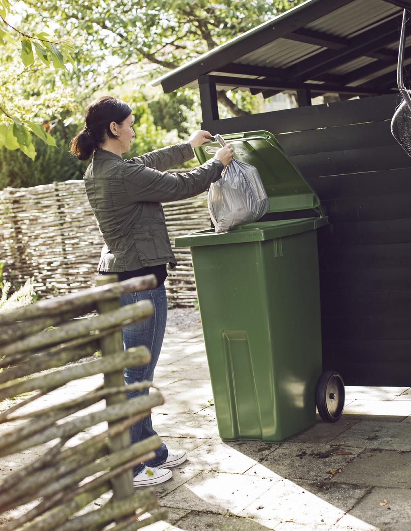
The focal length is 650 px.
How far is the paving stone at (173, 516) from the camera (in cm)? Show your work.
Endpoints: (160, 507), (190, 511)
Physical size ≈ 14.1 cm
Size in the image = √((190 − 160)² + (511 − 507)²) = 30 px
Depth = focal length × physical size ÷ size in the image = 650 × 14.1 ÷ 30 = 305.5 cm
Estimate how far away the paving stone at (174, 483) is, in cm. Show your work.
Endpoints: (157, 496), (198, 469)
Physical size ≈ 25.8 cm
Size in the image = √((198 − 157)² + (496 − 469)²) = 49 px
Depth = focal length × physical size ÷ size in the image = 650 × 25.8 ÷ 49 = 342.2 cm
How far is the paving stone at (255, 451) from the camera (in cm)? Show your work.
Endpoints: (223, 442), (276, 449)
Physical size ≈ 30.2 cm
Size in the image = √((276 − 223)² + (449 − 442)²) = 53 px
Depth = focal length × physical size ÷ size in the image = 650 × 30.2 ÷ 53 = 370.4 cm
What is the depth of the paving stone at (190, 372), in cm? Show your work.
Endpoints: (170, 373), (208, 371)
Physical size ≈ 33.9 cm
Size in the image = √((208 − 170)² + (373 − 371)²) = 38 px
Depth = focal length × physical size ÷ size in the image = 650 × 33.9 ÷ 38 = 579.9 cm
